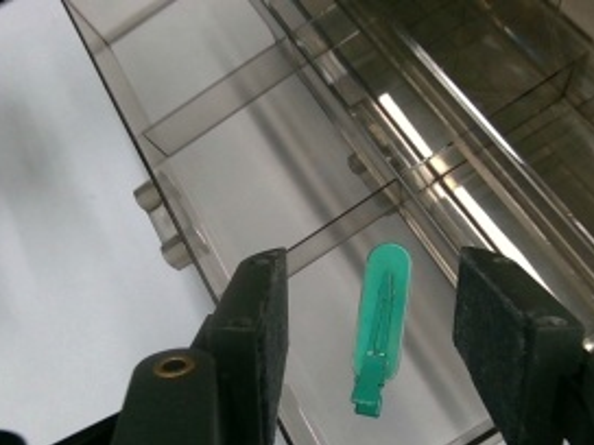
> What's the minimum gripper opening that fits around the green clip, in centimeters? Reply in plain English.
The green clip: about 1.2 centimetres.
